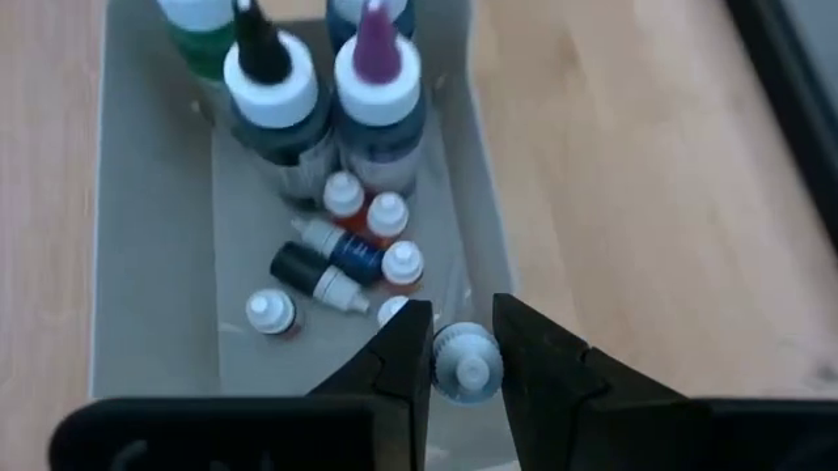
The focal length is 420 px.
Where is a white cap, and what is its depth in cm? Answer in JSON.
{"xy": [388, 215], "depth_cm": 17.8}
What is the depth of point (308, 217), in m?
0.21
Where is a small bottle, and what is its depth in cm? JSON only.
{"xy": [301, 268], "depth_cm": 19.1}
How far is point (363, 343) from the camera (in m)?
0.20
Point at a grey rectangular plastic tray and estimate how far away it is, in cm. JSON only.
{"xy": [193, 229], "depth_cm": 19.0}
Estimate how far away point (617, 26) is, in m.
0.27
